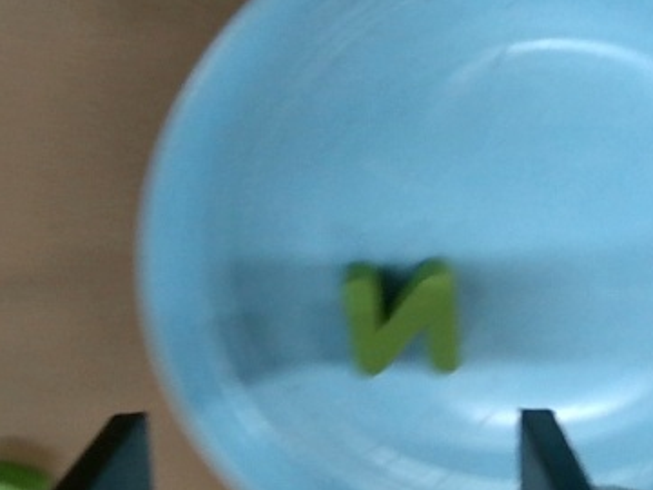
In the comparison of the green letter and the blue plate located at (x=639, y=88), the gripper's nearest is the green letter.
